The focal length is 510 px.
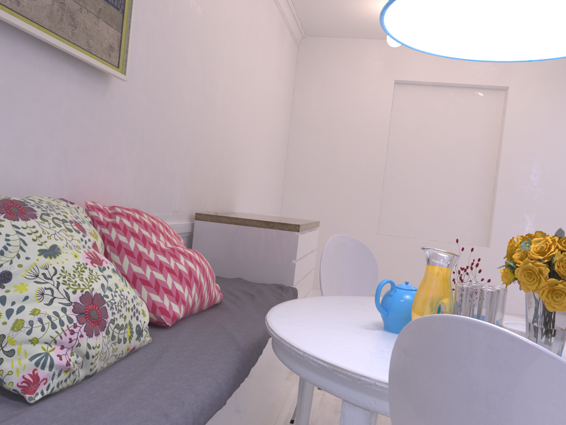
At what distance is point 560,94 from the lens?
553 centimetres

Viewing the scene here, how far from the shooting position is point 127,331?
4.63 feet

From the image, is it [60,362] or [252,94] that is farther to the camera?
[252,94]

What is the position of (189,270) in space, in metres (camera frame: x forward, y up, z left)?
(1.92, -0.22, 0.35)

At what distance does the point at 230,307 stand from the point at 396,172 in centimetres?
417

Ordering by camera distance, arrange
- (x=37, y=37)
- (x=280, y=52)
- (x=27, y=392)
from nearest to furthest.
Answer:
1. (x=27, y=392)
2. (x=37, y=37)
3. (x=280, y=52)

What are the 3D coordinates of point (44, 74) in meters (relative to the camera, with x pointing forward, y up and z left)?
(1.71, 0.46, 0.80)

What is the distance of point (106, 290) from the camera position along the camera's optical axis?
134 centimetres

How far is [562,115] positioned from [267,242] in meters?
4.15

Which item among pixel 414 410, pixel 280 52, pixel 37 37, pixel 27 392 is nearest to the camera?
pixel 414 410

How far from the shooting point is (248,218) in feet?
10.4

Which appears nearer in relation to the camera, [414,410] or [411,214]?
[414,410]

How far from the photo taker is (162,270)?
1.84 metres

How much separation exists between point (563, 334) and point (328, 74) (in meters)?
5.15

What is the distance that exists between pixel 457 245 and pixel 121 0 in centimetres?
468

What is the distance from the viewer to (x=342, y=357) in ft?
3.87

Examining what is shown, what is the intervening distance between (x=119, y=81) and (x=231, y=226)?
118 centimetres

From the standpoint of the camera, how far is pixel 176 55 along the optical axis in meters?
2.72

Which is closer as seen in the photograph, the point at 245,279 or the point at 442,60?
the point at 245,279

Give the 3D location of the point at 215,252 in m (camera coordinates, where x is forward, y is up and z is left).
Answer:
(3.12, -0.24, 0.41)

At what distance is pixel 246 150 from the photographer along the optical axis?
431 cm

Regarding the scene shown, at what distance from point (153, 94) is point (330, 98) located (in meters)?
3.75

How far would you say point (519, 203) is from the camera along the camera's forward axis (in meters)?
5.61
